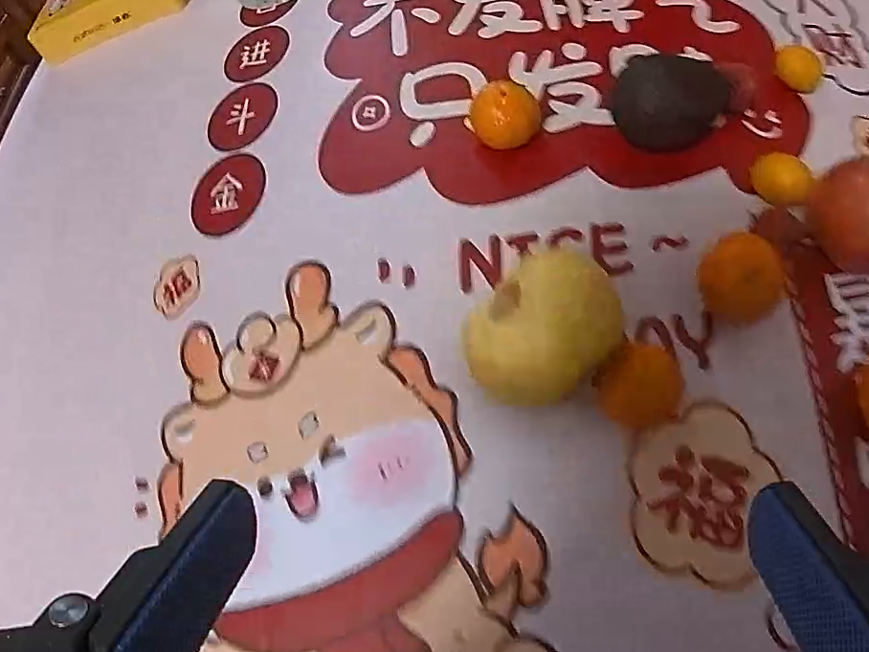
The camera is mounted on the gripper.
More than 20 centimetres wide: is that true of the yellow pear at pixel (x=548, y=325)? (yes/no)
No
